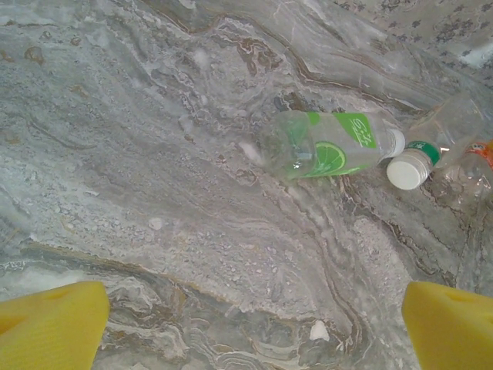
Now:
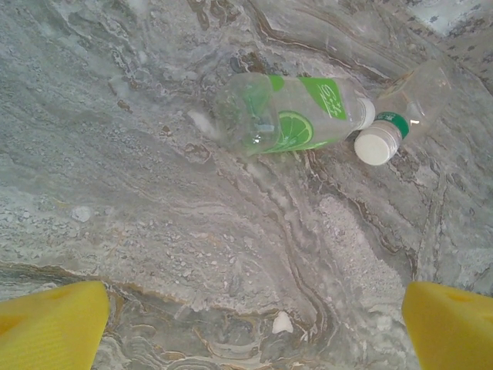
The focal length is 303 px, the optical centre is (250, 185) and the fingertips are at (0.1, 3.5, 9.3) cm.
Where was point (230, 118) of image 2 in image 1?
[274, 148]
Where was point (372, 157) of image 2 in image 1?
[403, 182]
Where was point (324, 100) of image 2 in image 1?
[356, 132]
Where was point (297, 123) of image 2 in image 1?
[332, 152]
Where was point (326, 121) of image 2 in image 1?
[357, 150]
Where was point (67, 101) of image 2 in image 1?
[148, 135]
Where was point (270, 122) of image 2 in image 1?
[308, 151]
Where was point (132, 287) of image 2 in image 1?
[192, 286]
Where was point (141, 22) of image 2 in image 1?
[203, 73]
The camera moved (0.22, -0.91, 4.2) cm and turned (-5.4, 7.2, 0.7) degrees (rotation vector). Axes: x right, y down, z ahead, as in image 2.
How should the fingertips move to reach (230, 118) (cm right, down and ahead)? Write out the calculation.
Match in image 1: (274, 148)
Lens distortion: small
Corrected for the turn = (274, 148) rotated by (5.4, -7.2, -0.7) degrees = (235, 119)
Disparity in x = 235 - 230 = 5 px, too small to triangulate
Depth ≈ 23.0 cm
Right of the camera = (x - centre x) · depth / focal length = (230 - 250) · 23.0 / 303 = -1.5 cm
Down from the camera = (y - centre y) · depth / focal length = (118 - 185) · 23.0 / 303 = -5.1 cm
Offset = (right, down, depth) - fingertips = (-1.5, -5.1, 23.0) - (0.1, 3.5, 9.3) = (-1.6, -8.6, 13.7) cm
Between the fingers? no
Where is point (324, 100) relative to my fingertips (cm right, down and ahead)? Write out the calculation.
Match in image 1: (356, 132)
Lens distortion: small
Corrected for the turn = (356, 132) rotated by (5.4, -7.2, -0.7) degrees = (316, 103)
Disparity in x = 316 - 324 = -8 px, too small to triangulate
Depth ≈ 24.5 cm
Right of the camera = (x - centre x) · depth / focal length = (324 - 250) · 24.5 / 303 = 6.0 cm
Down from the camera = (y - centre y) · depth / focal length = (100 - 185) · 24.5 / 303 = -6.9 cm
Offset = (right, down, depth) - fingertips = (6.0, -6.9, 24.5) - (0.1, 3.5, 9.3) = (5.9, -10.4, 15.2) cm
Between the fingers? no
